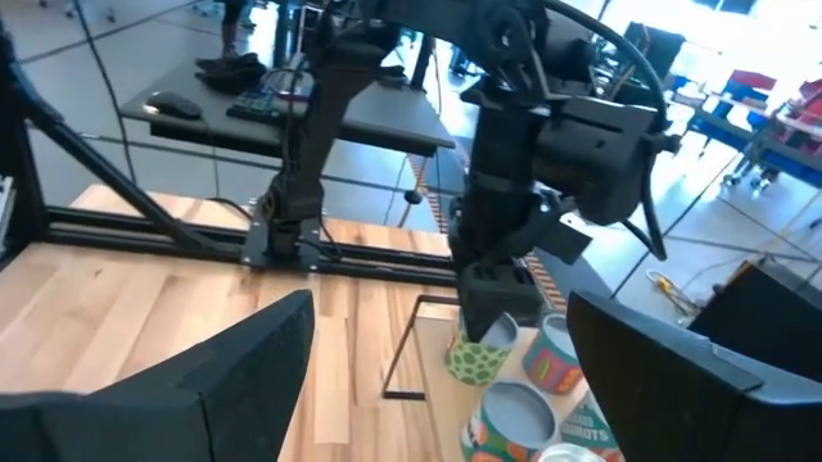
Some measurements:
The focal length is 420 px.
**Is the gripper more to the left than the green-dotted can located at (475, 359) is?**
yes

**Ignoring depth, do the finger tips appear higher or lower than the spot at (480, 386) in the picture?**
higher

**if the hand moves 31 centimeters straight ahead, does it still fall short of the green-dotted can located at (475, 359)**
no

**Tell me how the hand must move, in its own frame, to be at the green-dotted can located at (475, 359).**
5.4 centimeters right / 20.3 centimeters down / 24.3 centimeters forward

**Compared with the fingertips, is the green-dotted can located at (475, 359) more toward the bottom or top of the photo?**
bottom

